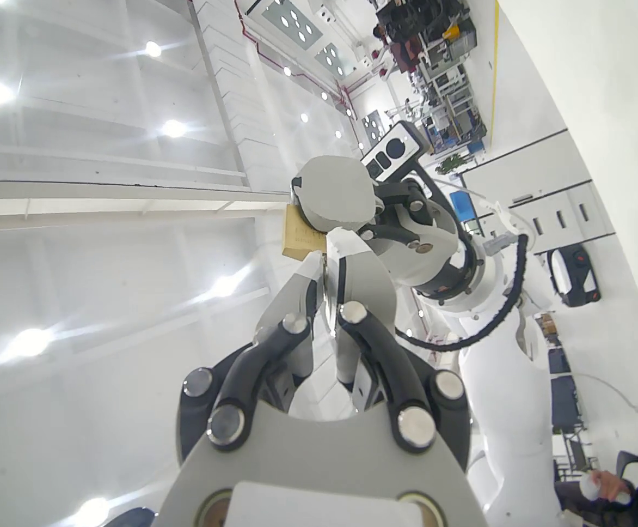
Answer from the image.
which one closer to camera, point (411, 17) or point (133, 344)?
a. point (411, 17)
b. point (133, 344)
b. point (133, 344)
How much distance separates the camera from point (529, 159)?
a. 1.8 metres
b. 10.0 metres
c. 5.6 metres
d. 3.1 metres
a. 1.8 metres
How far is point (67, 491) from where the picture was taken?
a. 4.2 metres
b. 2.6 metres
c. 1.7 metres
c. 1.7 metres
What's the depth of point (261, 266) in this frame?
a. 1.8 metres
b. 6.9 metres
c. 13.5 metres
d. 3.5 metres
d. 3.5 metres
